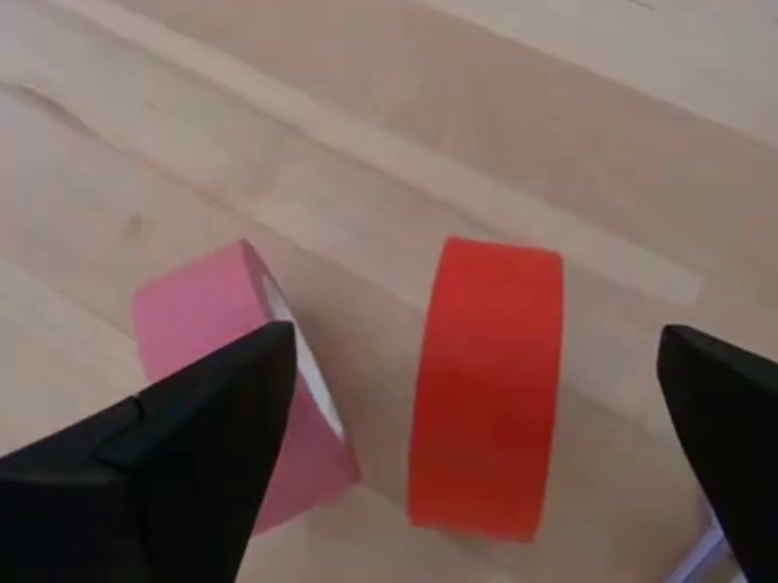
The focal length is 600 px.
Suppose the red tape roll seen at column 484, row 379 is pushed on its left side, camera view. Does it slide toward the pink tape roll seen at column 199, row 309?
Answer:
no
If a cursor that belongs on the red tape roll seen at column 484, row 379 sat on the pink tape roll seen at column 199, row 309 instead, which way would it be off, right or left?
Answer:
left
